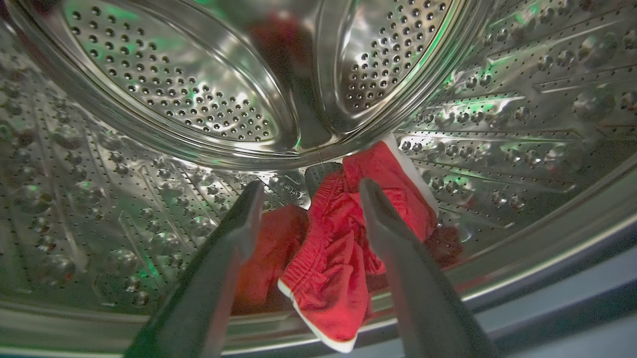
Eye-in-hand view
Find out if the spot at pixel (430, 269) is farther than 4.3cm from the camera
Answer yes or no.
Yes.
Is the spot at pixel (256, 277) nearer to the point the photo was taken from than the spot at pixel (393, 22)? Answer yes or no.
Yes.
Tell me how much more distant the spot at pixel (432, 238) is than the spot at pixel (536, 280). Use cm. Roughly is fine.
9cm.
